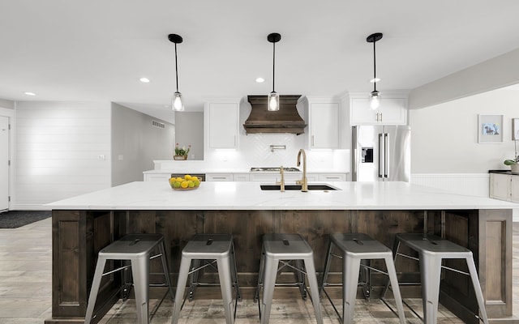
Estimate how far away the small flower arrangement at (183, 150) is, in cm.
526.8
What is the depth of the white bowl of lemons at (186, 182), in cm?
216.5
